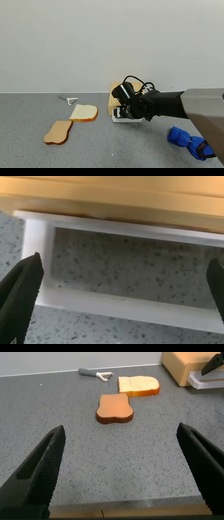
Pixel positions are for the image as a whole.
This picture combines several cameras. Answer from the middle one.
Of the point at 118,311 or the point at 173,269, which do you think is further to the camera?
the point at 173,269

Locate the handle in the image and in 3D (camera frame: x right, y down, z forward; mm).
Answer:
(125, 309), at (9, 30, 138)

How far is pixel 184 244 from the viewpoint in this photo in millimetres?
177

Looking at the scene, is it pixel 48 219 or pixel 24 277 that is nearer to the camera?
pixel 24 277

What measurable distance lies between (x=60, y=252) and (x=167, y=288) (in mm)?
90

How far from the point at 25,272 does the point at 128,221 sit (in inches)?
2.37

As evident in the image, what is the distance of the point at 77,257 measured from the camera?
183 mm

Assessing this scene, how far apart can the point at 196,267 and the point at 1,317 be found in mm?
142

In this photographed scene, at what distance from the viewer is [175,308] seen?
0.449 feet

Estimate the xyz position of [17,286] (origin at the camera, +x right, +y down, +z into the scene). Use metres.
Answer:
(-0.040, 0.011, 0.095)

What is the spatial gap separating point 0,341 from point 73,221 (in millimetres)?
74

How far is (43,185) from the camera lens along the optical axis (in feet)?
0.353

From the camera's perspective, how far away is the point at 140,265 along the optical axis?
17.9cm

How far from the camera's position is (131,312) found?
0.137 metres

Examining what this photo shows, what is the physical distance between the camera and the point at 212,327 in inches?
5.23

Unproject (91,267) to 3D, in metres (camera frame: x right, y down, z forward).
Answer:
(-0.016, 0.006, 0.182)

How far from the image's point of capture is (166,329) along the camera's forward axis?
0.577 ft

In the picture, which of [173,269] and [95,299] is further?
[173,269]
